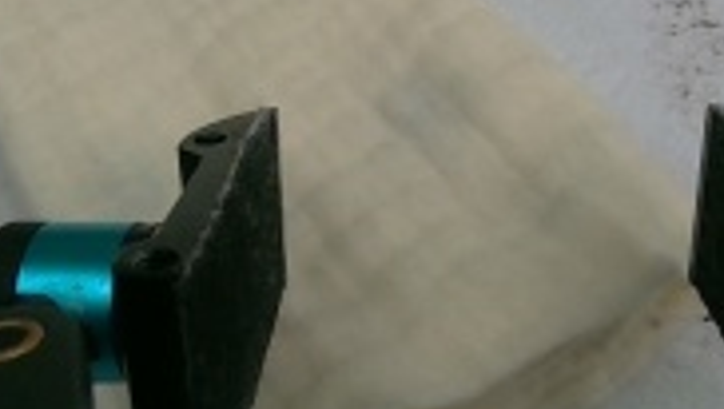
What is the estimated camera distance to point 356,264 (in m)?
0.11

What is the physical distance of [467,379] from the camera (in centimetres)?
10.8

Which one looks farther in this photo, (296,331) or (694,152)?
(694,152)

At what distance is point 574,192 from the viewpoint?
11.4 cm

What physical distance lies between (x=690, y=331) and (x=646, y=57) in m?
0.05

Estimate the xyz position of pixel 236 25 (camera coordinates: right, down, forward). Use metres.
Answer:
(-0.022, -0.032, 0.154)

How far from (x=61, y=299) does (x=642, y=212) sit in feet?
0.24

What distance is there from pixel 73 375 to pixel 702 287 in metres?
0.07

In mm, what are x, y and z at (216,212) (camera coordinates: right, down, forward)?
(-13, 1, 78)

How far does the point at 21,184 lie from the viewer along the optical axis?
0.14 m

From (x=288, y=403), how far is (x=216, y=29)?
0.08m

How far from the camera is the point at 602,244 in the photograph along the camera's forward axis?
11.1 cm

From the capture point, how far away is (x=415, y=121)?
0.12 metres

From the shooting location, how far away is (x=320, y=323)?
4.18 inches

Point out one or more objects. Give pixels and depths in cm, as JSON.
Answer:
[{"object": "cloth", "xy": [455, 244], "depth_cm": 11.0}]

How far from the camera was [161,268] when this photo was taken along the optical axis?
7.1cm

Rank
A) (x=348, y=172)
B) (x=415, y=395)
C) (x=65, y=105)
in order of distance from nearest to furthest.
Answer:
(x=415, y=395) → (x=348, y=172) → (x=65, y=105)

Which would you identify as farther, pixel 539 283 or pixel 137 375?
pixel 539 283
